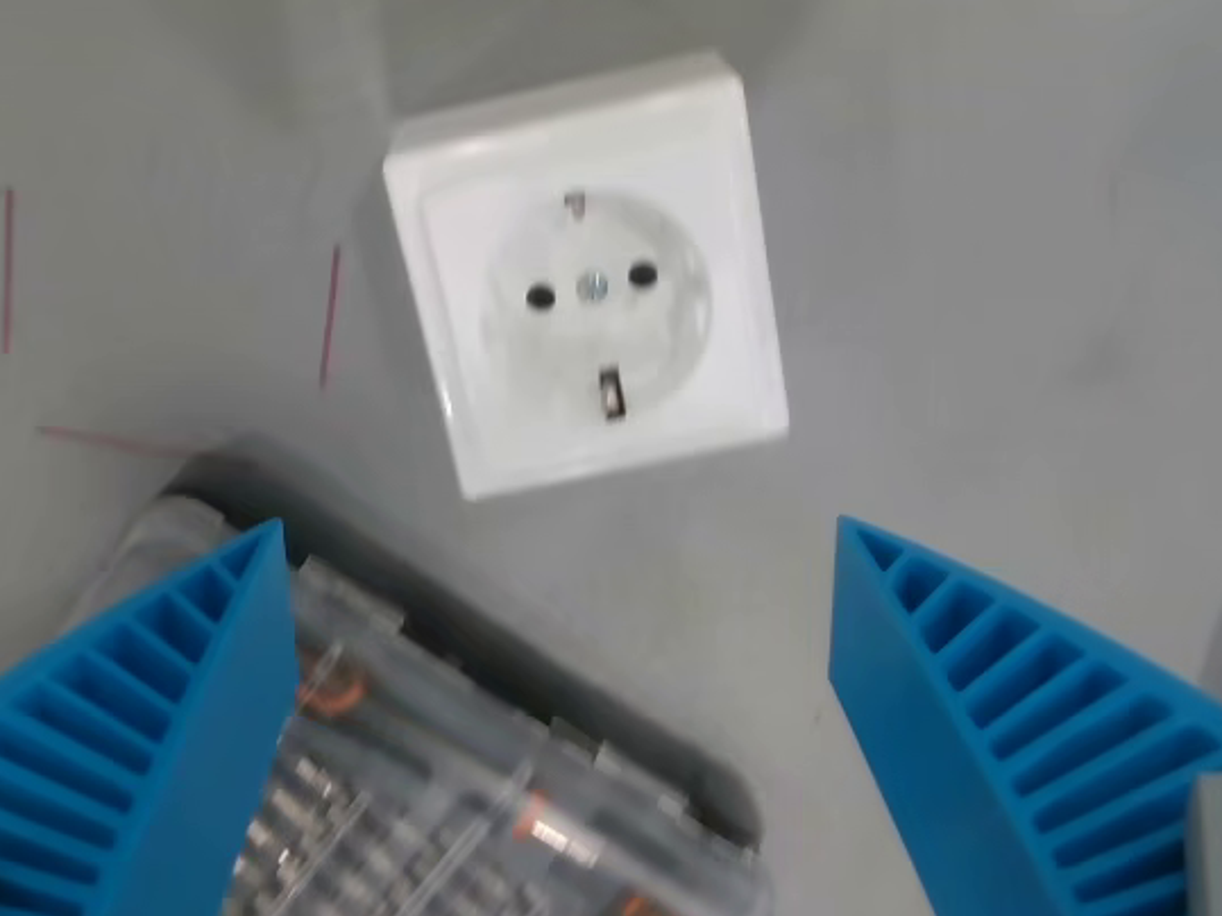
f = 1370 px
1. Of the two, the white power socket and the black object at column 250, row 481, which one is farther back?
black object
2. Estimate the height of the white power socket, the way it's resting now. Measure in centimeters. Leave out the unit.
4.9
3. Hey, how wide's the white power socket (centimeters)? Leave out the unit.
6.1
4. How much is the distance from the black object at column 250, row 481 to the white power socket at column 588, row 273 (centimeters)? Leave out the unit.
9.6
